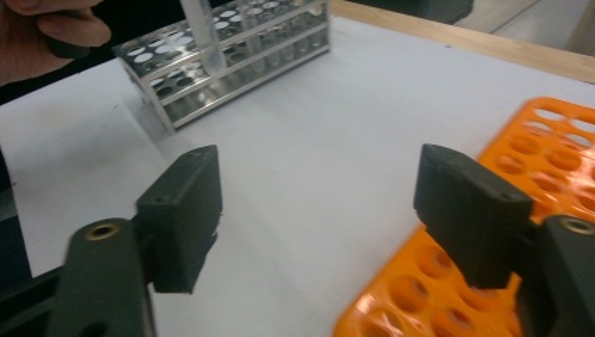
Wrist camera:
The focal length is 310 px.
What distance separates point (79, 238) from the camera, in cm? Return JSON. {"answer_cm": 6.5}
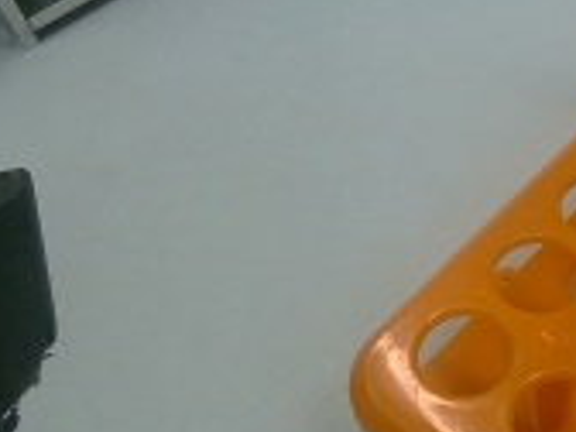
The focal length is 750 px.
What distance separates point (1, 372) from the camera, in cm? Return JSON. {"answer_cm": 8.1}
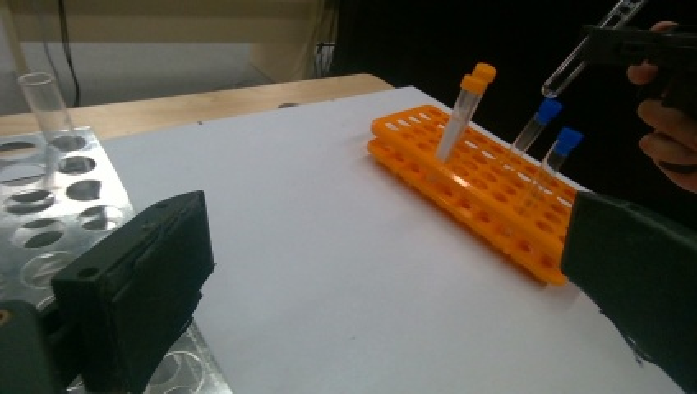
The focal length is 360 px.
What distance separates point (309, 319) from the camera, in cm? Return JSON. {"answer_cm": 24.4}
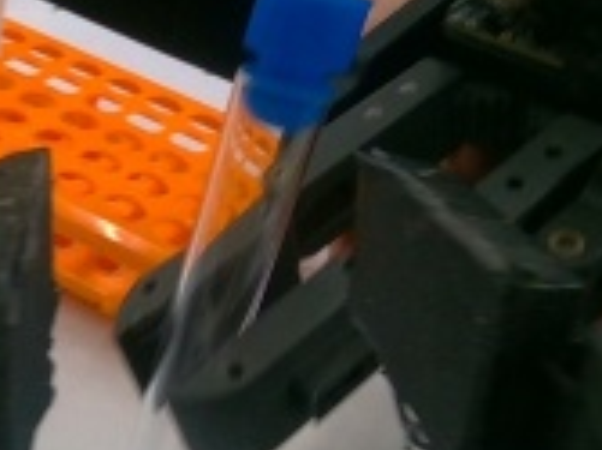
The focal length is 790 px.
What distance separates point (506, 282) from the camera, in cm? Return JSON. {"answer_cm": 7.8}
